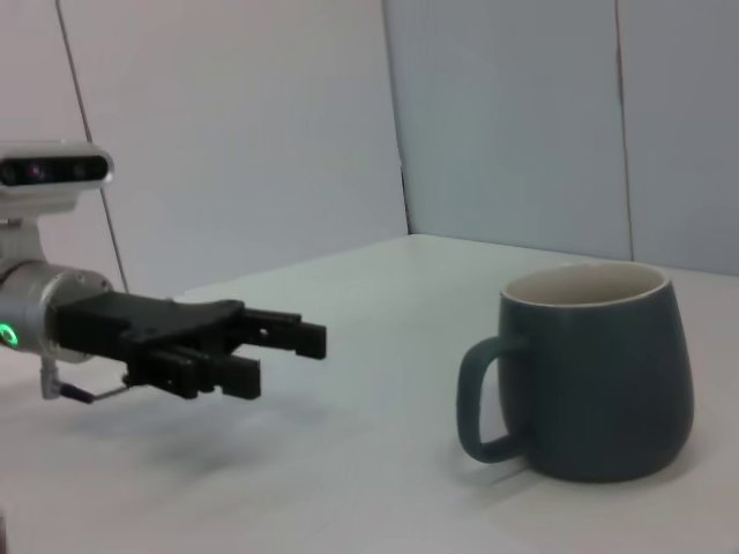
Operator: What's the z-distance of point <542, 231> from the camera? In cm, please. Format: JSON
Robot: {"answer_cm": 80.8}
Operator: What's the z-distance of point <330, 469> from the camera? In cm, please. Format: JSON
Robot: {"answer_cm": 38.3}
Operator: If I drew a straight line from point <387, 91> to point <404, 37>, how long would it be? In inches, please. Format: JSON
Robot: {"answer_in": 3.1}
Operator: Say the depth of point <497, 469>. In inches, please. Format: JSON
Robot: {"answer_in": 14.1}
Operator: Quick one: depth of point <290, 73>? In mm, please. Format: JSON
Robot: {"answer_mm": 900}
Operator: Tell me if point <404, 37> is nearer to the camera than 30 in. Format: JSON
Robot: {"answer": false}
